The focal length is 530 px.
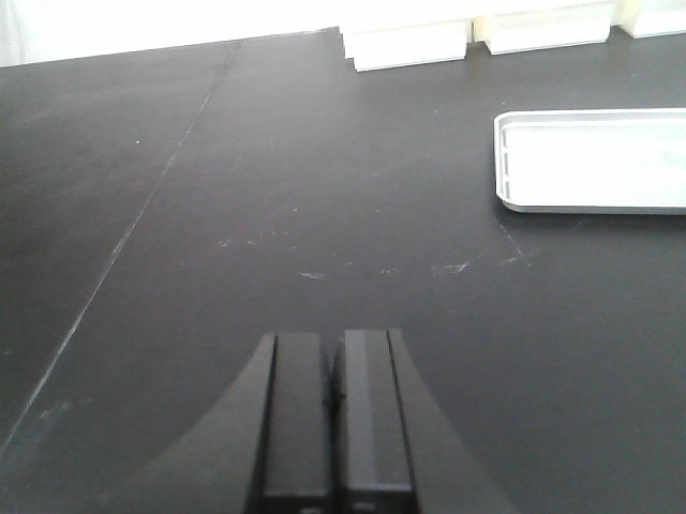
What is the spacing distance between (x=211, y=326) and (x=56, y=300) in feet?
0.390

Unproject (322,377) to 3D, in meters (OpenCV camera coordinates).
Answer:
(-0.002, 0.026, 0.096)

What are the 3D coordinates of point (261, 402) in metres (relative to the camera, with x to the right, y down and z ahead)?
(-0.012, 0.027, 0.087)

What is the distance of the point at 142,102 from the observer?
645 mm

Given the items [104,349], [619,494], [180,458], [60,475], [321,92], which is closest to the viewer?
[180,458]

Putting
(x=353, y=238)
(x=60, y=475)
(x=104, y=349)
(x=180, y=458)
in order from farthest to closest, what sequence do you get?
(x=353, y=238) → (x=104, y=349) → (x=60, y=475) → (x=180, y=458)

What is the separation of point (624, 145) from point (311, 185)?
0.245 meters

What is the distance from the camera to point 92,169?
511 mm

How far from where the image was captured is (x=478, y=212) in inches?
14.59

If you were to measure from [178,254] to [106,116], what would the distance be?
0.329m

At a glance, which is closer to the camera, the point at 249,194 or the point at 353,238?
the point at 353,238

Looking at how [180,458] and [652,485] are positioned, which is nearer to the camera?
[180,458]

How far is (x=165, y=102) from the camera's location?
0.635 m

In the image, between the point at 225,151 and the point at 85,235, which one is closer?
the point at 85,235

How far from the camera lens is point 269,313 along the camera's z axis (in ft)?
1.042

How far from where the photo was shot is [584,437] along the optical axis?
0.231 metres

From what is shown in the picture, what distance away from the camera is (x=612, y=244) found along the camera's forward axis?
0.325 metres

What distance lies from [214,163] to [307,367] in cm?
41.3

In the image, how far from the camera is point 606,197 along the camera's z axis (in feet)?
1.195

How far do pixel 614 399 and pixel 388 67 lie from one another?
1.550 feet

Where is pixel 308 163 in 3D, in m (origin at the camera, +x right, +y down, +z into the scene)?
(-0.022, -0.063, 0.463)

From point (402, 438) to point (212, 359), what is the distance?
0.232 metres

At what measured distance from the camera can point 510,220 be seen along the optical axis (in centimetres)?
35.8
